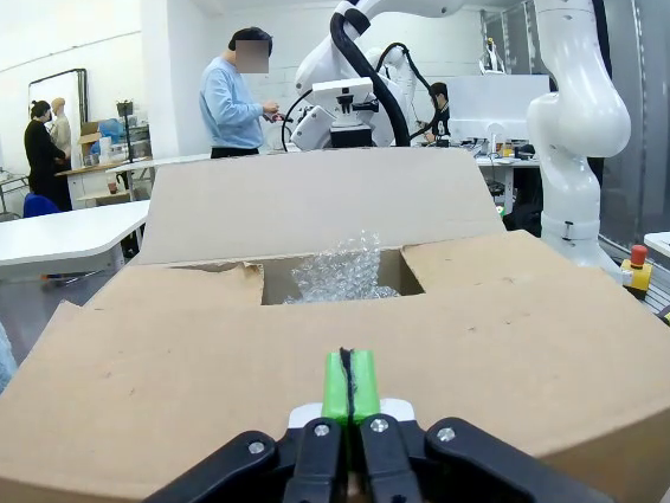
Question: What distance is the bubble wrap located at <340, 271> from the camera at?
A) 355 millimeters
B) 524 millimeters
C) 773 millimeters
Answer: A)

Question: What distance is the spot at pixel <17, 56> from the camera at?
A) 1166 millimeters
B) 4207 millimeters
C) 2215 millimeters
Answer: B)

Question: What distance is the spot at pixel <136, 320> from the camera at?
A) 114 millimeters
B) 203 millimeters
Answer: B)

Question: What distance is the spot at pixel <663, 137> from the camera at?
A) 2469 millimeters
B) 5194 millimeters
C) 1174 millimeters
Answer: A)

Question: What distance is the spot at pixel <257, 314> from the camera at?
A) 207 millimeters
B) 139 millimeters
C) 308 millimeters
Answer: A)

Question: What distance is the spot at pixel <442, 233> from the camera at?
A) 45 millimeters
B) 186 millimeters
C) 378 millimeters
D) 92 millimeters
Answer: C)

